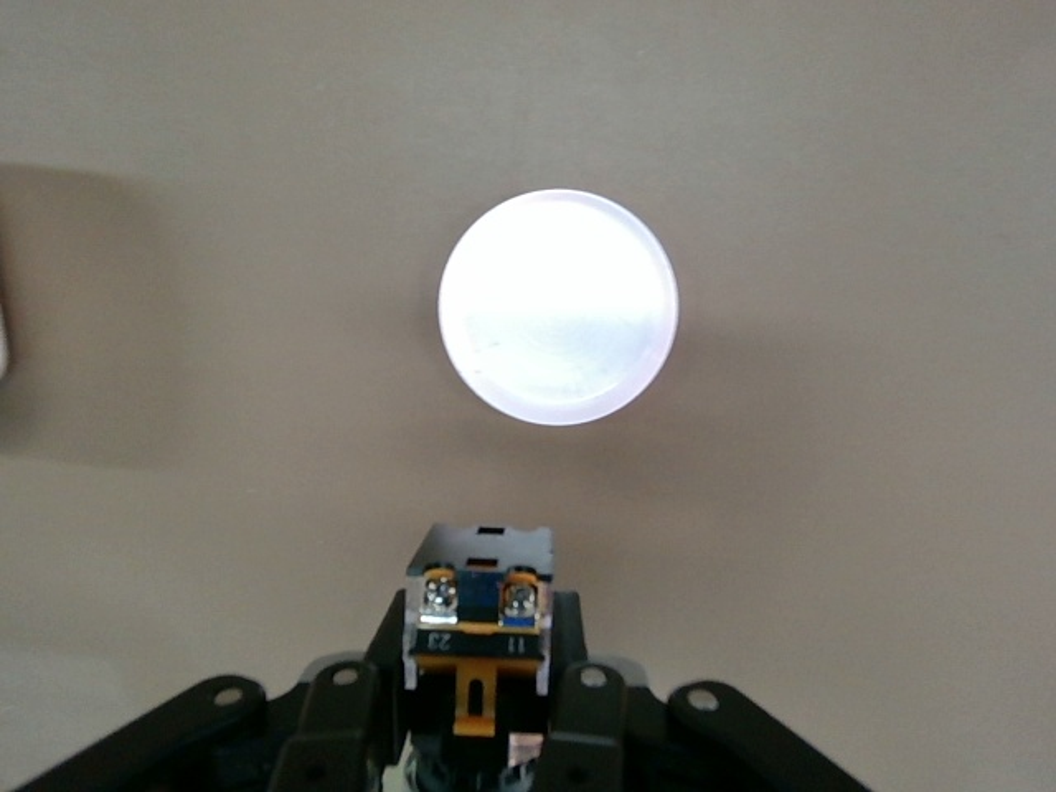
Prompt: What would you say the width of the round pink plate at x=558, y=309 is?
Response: Close to 19 cm.

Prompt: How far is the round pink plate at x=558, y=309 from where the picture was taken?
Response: About 51 cm from the camera.

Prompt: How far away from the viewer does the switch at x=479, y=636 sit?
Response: Approximately 12 cm.

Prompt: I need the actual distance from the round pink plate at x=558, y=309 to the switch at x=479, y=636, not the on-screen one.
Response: It comes to 41 cm.

